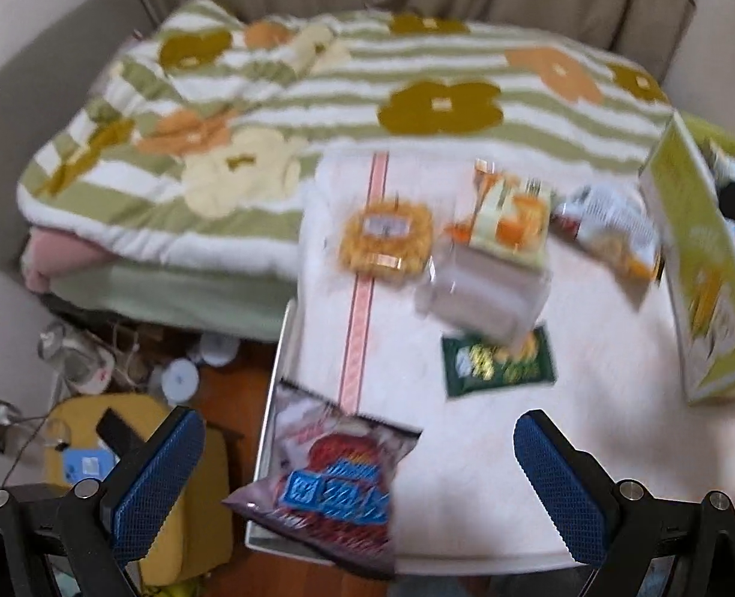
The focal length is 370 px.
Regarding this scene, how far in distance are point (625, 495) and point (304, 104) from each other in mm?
897

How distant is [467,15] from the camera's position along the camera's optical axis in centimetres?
106.8

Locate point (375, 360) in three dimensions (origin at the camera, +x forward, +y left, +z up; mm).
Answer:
(303, -7, -51)

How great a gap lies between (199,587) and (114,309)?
81.2cm

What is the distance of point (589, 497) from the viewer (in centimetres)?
6.2

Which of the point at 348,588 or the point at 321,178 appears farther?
the point at 348,588

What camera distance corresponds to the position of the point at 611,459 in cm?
24.7

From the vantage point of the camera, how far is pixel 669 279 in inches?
12.37

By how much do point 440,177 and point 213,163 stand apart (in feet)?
1.542

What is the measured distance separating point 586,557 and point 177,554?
2.346 ft

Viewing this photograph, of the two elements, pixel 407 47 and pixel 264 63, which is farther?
pixel 407 47

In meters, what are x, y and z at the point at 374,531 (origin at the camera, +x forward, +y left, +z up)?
(0.189, -0.005, -0.139)

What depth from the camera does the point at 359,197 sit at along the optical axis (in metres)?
0.385

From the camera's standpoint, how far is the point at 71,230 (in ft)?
1.770

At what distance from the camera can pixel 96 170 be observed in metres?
0.564

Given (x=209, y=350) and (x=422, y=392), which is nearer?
(x=422, y=392)

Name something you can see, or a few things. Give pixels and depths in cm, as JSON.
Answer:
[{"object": "snack-strewn table", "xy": [481, 479], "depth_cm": 25.2}]

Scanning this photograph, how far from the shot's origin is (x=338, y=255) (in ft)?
1.142
